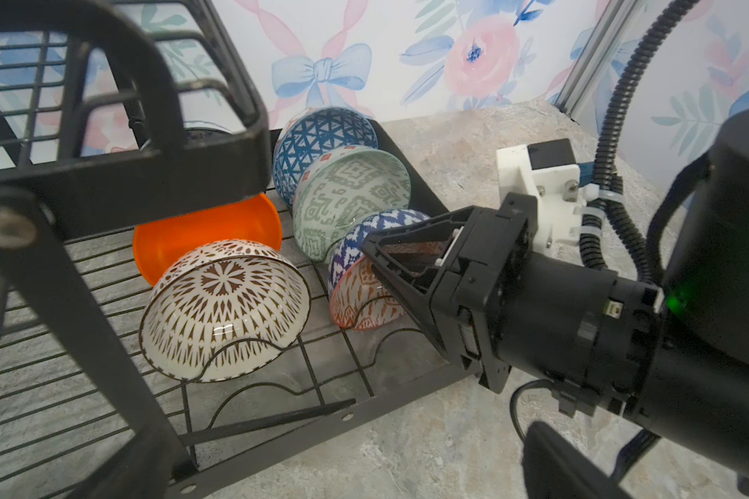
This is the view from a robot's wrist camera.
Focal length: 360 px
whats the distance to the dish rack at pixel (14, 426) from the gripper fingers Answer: 29.4 centimeters
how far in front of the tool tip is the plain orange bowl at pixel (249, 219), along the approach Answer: 22.6 centimeters
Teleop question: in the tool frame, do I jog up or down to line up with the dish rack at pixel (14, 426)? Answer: down
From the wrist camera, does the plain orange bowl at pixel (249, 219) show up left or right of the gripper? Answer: left
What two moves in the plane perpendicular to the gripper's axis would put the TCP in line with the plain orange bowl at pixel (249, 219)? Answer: left by 8.1 centimeters, then down by 4.2 centimeters
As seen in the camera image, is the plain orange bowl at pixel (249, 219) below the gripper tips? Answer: no
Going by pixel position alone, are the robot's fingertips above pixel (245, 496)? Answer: yes
